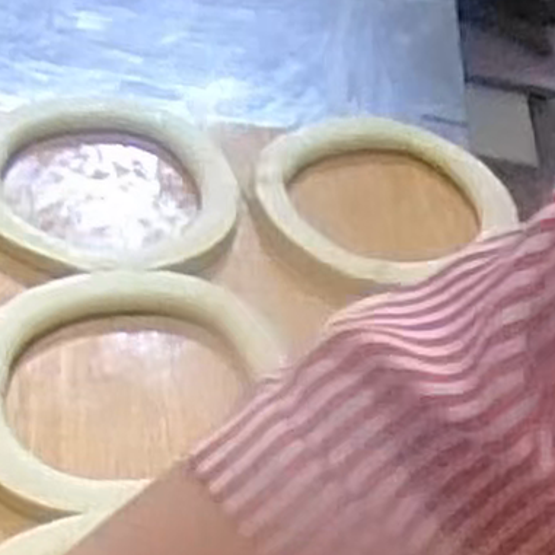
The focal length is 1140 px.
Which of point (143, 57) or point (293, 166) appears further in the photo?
point (143, 57)

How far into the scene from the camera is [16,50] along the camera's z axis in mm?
890

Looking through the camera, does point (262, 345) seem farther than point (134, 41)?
No

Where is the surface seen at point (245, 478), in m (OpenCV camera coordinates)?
(-0.009, 0.058, 0.326)

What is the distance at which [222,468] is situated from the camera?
33.1 cm

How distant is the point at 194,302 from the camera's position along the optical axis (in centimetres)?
64.8

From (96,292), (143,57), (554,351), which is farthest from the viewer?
(143,57)

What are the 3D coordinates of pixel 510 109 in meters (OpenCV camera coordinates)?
(0.462, -0.333, 2.370)

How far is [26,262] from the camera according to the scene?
0.649m

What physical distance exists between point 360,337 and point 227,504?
0.199ft

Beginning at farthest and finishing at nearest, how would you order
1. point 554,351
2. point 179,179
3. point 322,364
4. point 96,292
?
point 179,179, point 96,292, point 322,364, point 554,351

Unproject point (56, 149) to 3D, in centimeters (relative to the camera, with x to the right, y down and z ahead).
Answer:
(-14.4, -8.4, 73.7)

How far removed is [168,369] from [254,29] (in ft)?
1.386

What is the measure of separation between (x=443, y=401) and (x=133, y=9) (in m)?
0.730

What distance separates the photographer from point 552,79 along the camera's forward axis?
2361 mm

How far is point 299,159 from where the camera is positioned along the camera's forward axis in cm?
77.5

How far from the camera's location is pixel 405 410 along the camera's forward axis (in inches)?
12.37

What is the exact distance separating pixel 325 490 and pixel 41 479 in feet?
0.797

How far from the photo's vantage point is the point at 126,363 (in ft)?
2.023

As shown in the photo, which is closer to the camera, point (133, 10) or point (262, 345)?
point (262, 345)

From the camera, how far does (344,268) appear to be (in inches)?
27.27

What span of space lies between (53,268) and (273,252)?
13.1 centimetres

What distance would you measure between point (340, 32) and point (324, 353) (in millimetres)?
661
